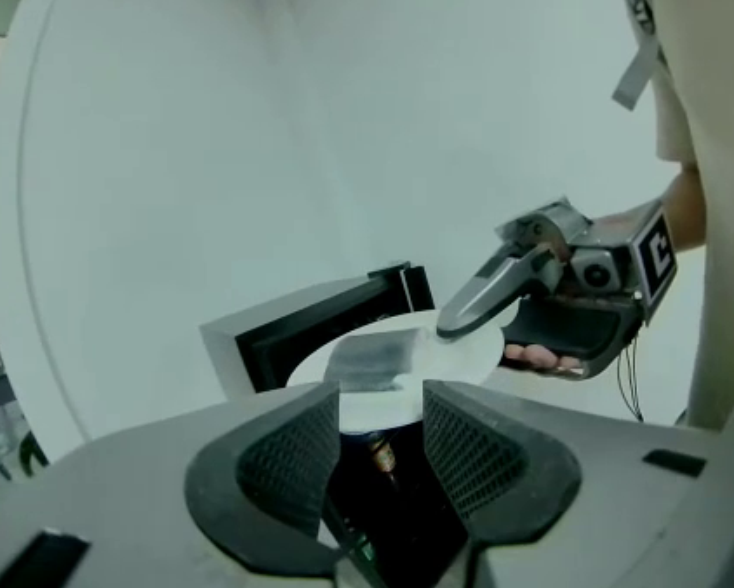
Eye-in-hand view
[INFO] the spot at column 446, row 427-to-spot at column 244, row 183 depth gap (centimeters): 67.1
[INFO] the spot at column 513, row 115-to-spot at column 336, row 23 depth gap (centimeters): 9.9
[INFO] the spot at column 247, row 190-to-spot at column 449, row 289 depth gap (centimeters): 14.8
